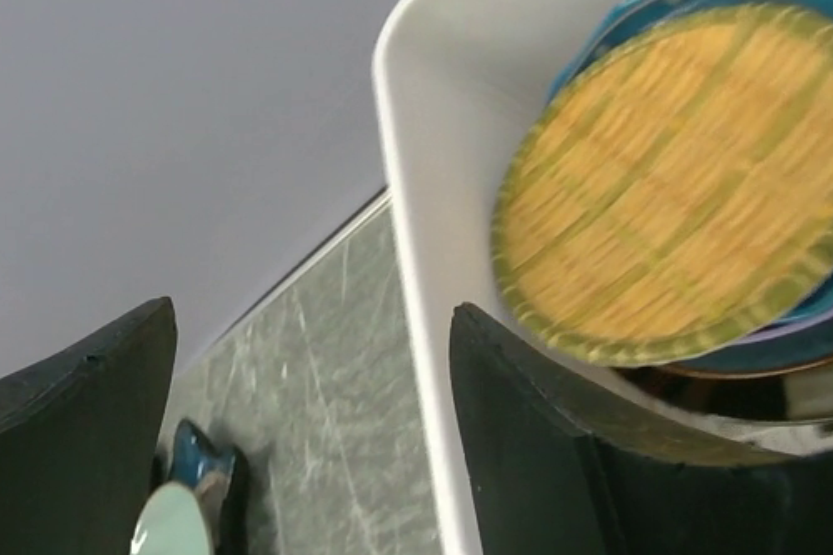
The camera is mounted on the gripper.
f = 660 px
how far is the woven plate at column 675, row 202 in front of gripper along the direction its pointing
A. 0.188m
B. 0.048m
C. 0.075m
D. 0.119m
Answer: D
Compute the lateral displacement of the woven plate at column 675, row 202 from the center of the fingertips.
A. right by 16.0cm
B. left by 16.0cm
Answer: A
